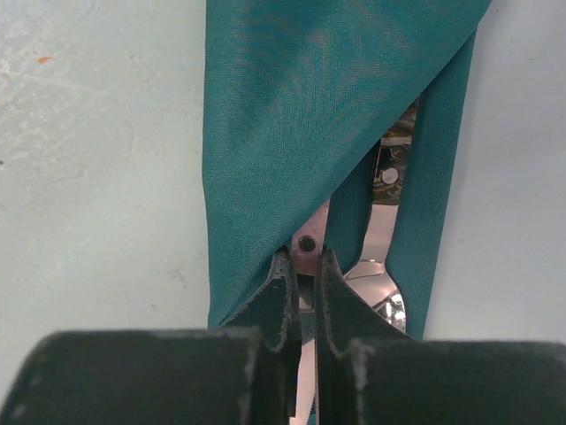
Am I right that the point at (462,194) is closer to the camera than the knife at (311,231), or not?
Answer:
Nope.
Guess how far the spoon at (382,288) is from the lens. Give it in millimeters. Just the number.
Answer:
164
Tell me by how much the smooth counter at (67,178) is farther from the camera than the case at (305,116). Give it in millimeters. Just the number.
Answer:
32
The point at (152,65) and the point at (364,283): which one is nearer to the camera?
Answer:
point at (152,65)
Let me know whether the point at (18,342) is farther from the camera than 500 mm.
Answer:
Nope.
